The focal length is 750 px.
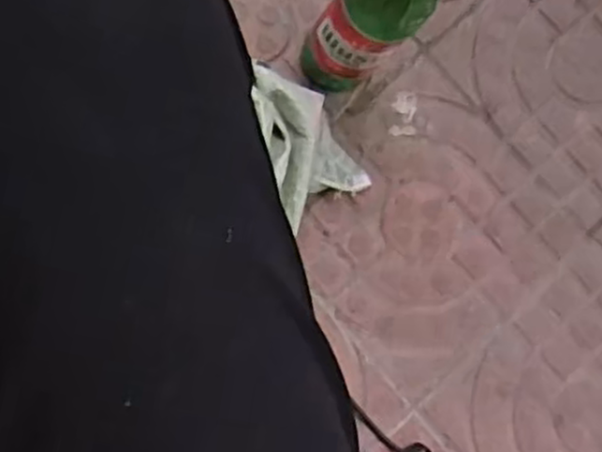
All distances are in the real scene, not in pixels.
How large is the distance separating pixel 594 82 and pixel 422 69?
0.172 metres

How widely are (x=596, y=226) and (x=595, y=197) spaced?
2.8cm

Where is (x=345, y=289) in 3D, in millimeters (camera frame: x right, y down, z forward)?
(40, 59, 704)

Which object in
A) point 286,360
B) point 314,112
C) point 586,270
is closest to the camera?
point 286,360

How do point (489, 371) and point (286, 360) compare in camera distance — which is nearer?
point (286, 360)

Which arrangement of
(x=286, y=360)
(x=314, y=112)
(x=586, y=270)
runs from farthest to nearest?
(x=586, y=270)
(x=314, y=112)
(x=286, y=360)

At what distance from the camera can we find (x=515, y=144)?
0.771 m

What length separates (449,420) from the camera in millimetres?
703

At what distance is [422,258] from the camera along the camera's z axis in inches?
28.53

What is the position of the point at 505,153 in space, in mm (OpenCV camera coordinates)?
(195, -70, 758)

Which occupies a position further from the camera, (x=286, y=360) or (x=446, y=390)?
(x=446, y=390)

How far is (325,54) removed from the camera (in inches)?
26.69

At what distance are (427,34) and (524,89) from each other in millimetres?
111

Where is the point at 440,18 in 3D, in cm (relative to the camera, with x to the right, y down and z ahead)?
(13.7, -20.6, 77.5)

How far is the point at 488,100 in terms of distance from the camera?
0.768m

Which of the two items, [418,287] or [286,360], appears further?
[418,287]

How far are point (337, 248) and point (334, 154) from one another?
88 mm

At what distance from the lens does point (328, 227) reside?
70.8cm

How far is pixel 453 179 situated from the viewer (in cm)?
74.6

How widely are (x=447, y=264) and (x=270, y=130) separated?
21.2 cm

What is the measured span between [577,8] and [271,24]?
0.308 metres

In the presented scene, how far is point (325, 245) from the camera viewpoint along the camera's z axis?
2.315 feet

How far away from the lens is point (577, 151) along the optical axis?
774 millimetres
